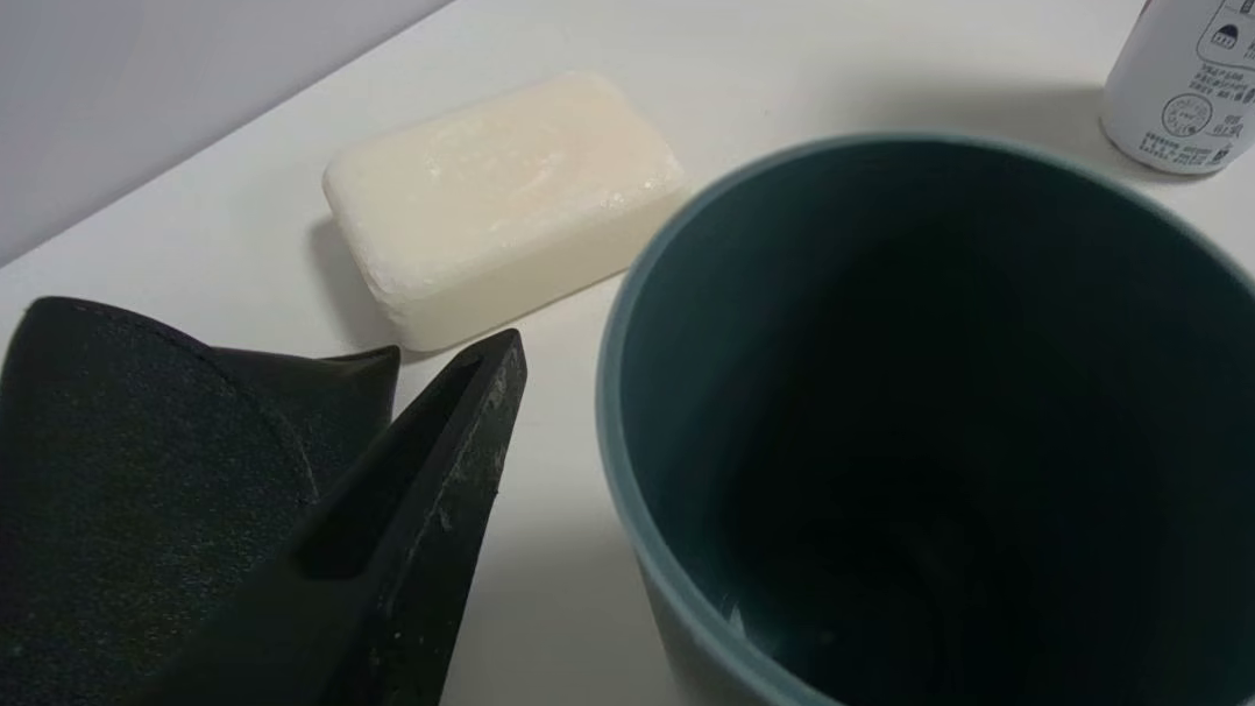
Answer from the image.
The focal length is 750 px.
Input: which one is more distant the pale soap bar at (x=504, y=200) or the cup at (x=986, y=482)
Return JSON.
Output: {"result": "pale soap bar"}
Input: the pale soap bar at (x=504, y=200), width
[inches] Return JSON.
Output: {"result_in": 3.4}
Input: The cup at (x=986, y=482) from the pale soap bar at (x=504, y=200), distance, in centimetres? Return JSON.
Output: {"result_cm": 14.2}
